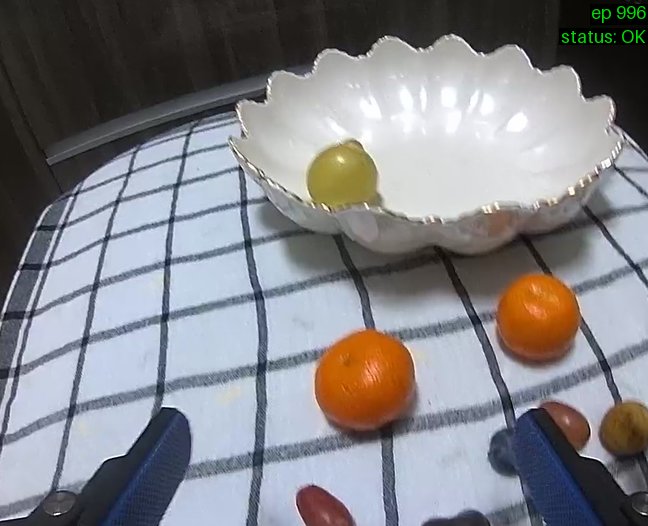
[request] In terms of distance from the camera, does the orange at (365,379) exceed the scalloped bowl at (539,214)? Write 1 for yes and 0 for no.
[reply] 0
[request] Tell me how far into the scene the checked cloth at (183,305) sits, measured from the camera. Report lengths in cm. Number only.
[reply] 27.8
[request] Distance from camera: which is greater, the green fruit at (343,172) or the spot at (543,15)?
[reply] spot at (543,15)
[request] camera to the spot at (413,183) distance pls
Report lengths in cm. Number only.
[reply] 32.9
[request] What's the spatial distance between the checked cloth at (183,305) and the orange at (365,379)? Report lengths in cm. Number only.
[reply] 14.5
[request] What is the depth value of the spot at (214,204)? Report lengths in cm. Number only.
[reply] 35.6
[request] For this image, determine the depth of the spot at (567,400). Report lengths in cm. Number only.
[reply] 18.9
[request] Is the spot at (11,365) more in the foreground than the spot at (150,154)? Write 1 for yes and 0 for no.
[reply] 1
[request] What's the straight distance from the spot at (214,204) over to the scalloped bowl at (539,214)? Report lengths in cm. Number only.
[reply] 24.7
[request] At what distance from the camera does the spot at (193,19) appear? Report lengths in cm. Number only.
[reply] 61.8
